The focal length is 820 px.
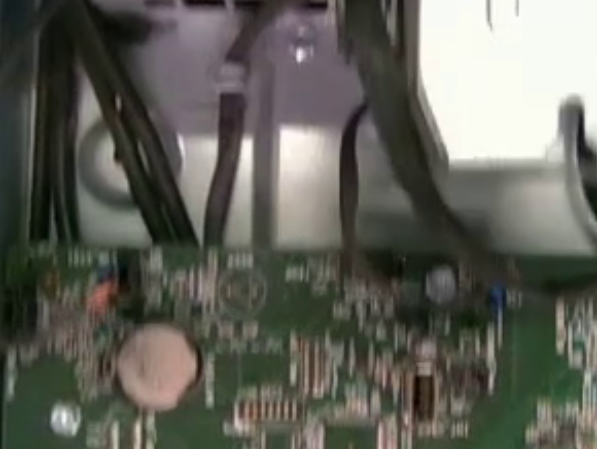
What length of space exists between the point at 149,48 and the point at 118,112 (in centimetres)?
2.4

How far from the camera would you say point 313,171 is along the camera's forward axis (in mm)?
226

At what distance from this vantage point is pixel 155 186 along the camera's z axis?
22.2 cm

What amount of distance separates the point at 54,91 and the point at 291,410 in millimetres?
109

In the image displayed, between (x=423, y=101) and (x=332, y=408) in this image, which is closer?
(x=423, y=101)

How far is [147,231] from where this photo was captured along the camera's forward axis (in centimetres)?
22.9

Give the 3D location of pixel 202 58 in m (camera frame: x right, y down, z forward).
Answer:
(-0.027, -0.046, 0.232)

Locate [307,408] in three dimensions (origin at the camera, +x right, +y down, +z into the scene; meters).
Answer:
(0.002, 0.047, 0.207)

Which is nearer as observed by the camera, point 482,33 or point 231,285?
point 482,33

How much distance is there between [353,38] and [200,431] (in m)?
0.111

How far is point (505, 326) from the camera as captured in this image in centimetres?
20.8

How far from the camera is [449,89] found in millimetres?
129

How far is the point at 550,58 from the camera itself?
5.08 inches

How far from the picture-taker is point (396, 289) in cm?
20.9

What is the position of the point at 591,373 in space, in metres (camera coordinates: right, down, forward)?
(0.076, 0.039, 0.206)

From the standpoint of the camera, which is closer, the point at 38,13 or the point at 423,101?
the point at 423,101

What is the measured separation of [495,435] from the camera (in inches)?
8.08

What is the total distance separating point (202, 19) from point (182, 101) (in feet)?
0.076

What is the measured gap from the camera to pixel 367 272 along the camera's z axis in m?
0.209

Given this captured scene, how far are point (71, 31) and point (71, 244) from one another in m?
0.056
